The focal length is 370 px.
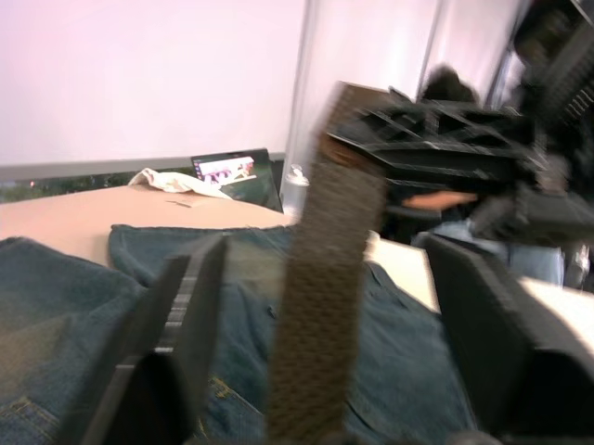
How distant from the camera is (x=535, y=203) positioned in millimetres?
130

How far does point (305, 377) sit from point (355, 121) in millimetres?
97

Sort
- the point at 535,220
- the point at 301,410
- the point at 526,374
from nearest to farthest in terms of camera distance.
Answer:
the point at 526,374
the point at 301,410
the point at 535,220

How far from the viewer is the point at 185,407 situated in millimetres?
64

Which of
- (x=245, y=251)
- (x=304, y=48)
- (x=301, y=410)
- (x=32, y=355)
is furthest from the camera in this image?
(x=304, y=48)

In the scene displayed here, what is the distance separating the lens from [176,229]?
0.478 m

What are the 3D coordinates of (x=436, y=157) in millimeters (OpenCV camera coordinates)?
(50, -23, 132)

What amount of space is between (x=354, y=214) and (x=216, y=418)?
167 millimetres

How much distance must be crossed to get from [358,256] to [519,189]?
7.0cm

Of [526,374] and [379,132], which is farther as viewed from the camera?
[379,132]

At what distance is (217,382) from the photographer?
0.243 meters

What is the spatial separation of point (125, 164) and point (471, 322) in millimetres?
834

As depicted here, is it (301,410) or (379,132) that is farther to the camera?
(379,132)

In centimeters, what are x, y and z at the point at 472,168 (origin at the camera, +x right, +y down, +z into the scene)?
(6.3, -1.9, 13.2)

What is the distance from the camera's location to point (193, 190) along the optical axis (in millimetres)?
682

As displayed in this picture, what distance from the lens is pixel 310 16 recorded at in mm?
1239

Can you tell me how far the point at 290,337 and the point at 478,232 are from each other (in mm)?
103

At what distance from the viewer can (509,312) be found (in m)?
0.065

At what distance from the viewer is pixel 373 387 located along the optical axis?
27.2 cm

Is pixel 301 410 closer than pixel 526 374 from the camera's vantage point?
No

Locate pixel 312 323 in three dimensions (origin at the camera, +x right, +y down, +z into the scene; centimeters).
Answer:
(0.4, 2.7, 9.7)

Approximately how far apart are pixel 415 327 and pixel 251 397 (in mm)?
192

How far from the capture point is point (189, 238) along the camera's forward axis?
460 millimetres
